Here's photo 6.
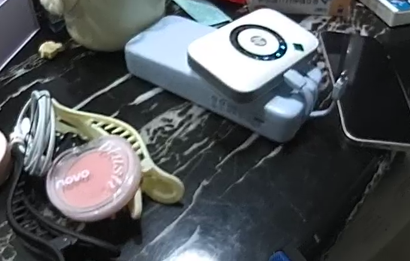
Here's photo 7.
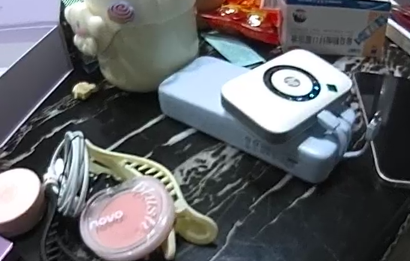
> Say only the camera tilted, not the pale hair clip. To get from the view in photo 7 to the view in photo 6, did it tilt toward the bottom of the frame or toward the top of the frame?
toward the bottom of the frame
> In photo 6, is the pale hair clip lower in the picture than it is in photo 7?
no
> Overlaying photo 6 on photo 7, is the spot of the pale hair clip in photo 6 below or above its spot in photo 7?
above
